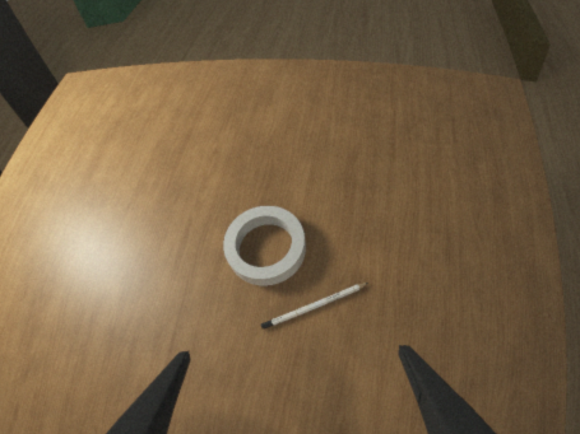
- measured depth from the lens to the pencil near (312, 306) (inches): 19.0
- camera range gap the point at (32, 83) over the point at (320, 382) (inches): 44.1
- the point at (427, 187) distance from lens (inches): 22.0
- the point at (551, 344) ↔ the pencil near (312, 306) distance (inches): 12.5
